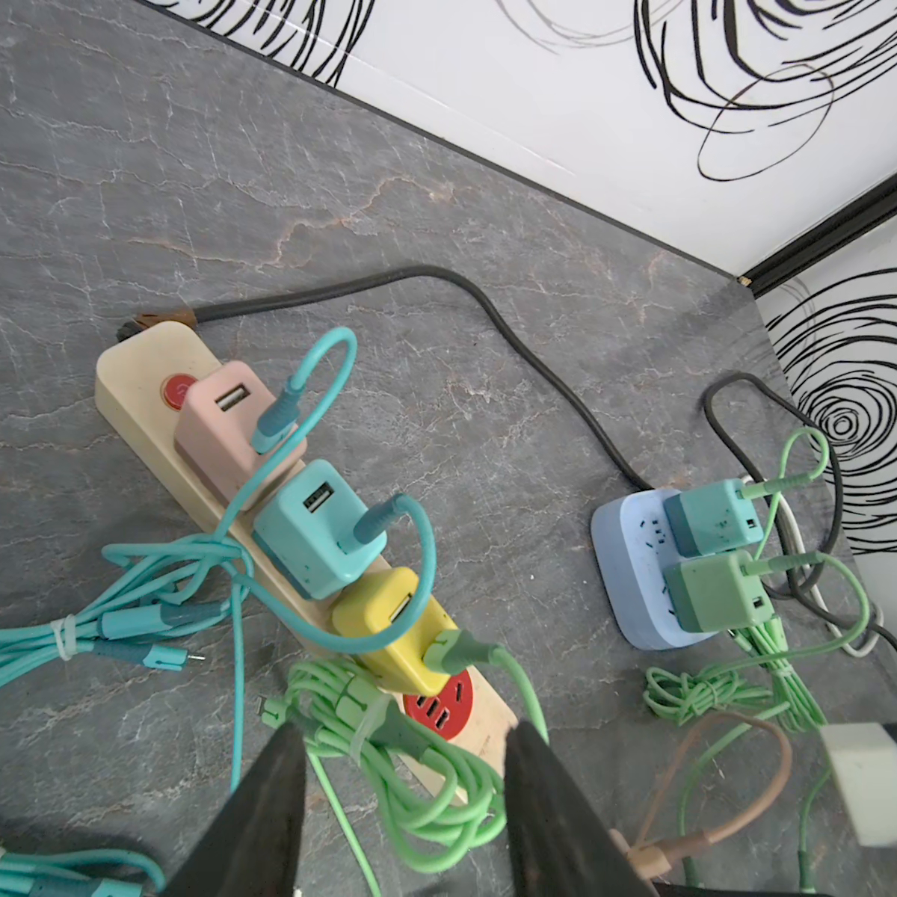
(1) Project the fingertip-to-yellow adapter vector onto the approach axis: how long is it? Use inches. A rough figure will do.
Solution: ~3in
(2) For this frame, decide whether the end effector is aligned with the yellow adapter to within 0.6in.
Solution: no
